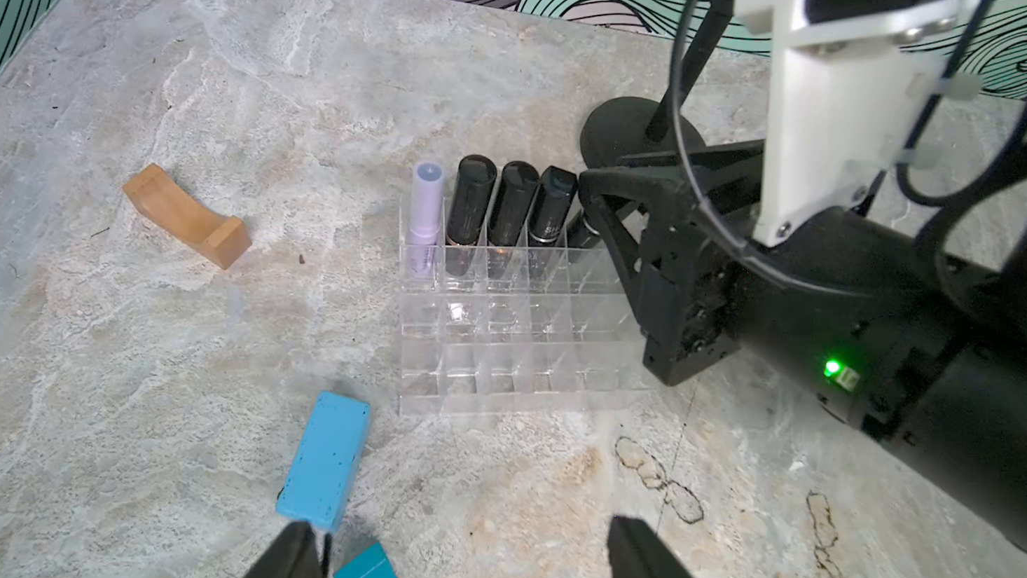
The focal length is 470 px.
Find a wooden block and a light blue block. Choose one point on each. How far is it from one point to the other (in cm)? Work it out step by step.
Wooden block: pixel (185, 216), depth ≈ 30.3 cm
Light blue block: pixel (325, 462), depth ≈ 23.1 cm
Offset in the image plane ≈ 16.4 cm
Depth offset = 30.3 - 23.1 = 7.2 cm
Total distance = √(offset in the image plane² + depth offset²) = √(16.4² + 7.2²) = 17.9 cm
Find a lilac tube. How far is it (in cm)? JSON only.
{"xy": [426, 206], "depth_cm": 24.7}
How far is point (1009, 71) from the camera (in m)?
0.570
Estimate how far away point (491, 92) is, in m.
0.428
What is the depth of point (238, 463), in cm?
25.2
